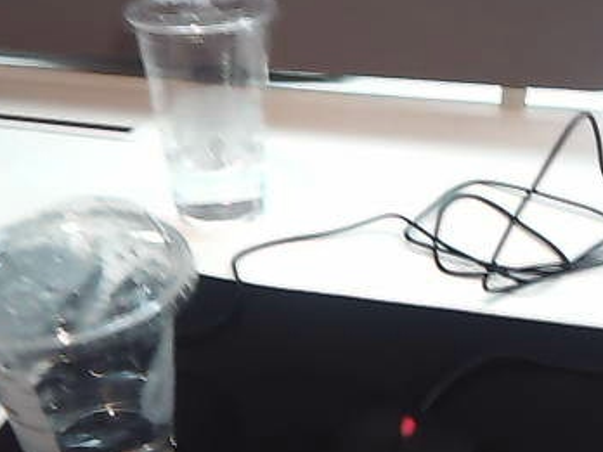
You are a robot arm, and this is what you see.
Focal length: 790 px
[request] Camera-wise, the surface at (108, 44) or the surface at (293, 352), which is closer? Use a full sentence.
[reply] Between the surface at (108, 44) and the surface at (293, 352), the one that comes first in depth is the surface at (293, 352).
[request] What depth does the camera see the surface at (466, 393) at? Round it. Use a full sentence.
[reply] From the viewpoint of this photo, the surface at (466, 393) is 39 centimetres away.
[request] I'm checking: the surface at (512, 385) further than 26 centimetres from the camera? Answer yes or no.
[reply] Yes
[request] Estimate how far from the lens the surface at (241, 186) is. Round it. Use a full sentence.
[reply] The surface at (241, 186) lies at roughly 54 centimetres from the camera.
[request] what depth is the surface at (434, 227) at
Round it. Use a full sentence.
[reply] Measured from the camera, the surface at (434, 227) is 54 centimetres away.
